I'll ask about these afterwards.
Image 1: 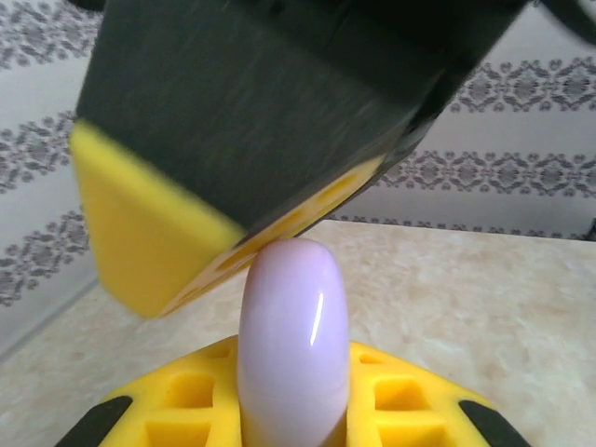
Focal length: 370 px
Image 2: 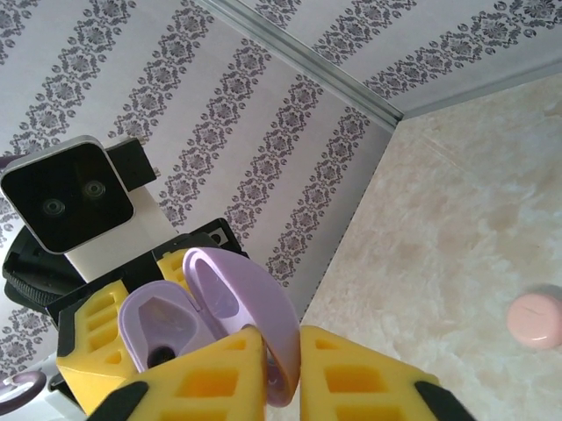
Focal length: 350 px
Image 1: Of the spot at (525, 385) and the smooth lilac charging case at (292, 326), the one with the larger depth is the spot at (525, 385).
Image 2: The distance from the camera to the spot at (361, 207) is 28.5 inches.
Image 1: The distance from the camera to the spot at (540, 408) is 12.6 inches.
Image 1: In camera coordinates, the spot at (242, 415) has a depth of 2.4 inches.
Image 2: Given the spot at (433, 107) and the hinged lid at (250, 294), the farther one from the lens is the spot at (433, 107).
